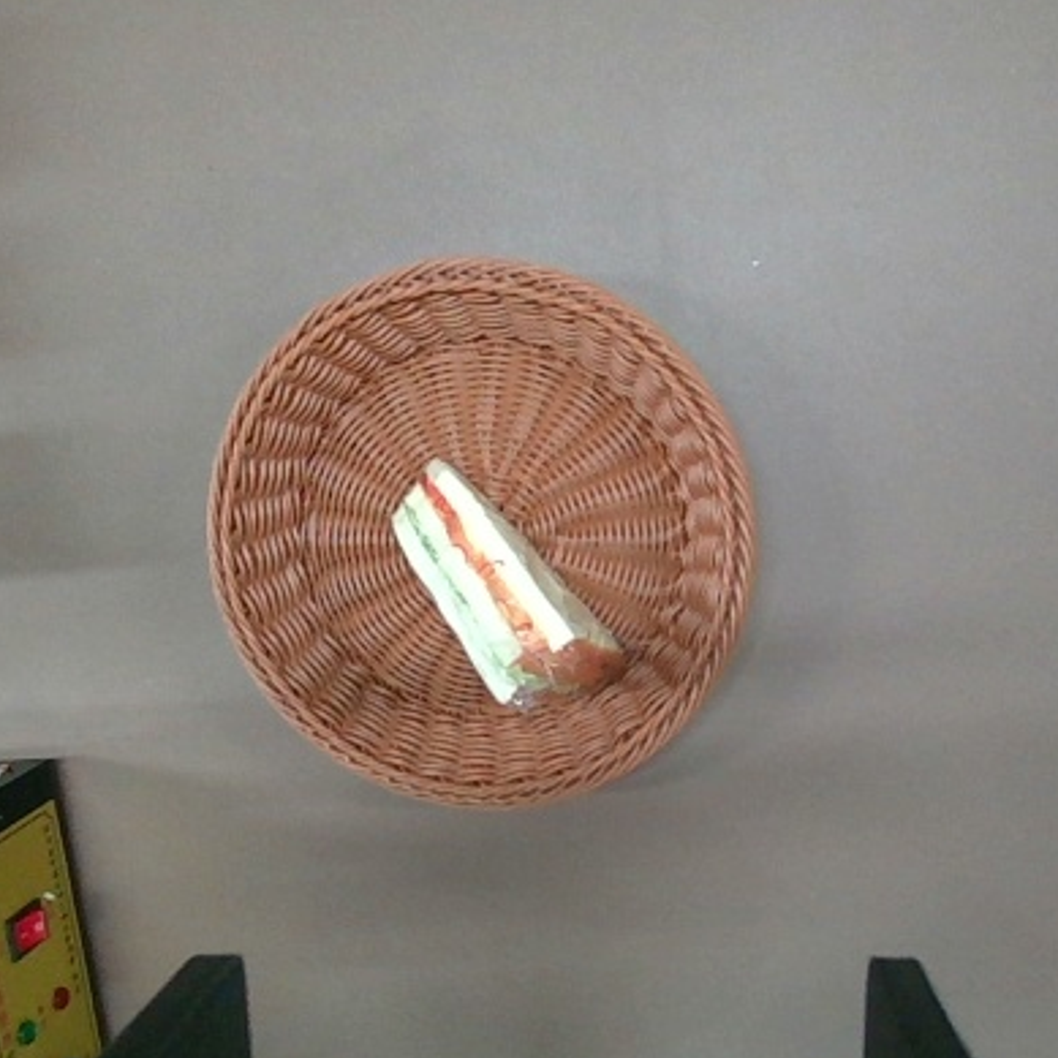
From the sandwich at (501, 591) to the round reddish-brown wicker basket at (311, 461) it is 15.7 centimeters.
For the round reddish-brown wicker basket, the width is 28.9 centimeters.
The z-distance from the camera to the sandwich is 52.1 centimeters.
